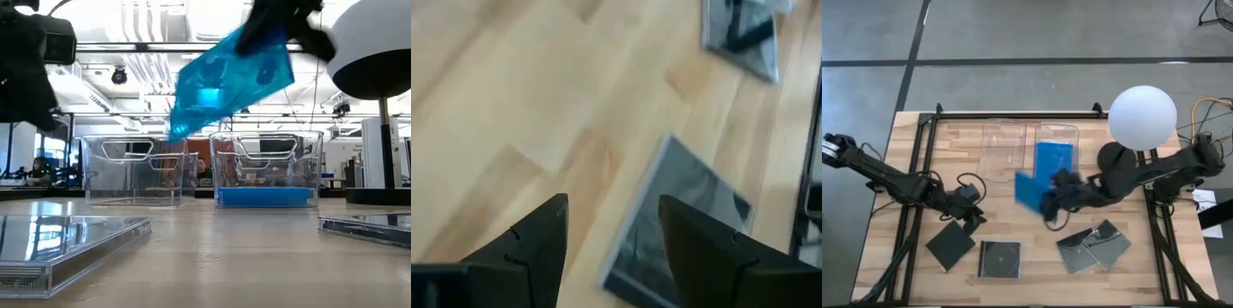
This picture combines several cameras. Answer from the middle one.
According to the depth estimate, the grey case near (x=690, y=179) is 30.4 cm from the camera.
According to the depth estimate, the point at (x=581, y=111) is 24.5 cm from the camera.
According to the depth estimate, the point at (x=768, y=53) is 40.0 cm from the camera.
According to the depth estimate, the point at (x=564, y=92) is 24.0 cm from the camera.
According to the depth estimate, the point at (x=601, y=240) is 23.0 cm from the camera.
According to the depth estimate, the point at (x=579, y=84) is 25.1 cm from the camera.
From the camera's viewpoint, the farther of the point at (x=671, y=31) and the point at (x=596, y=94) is the point at (x=671, y=31).
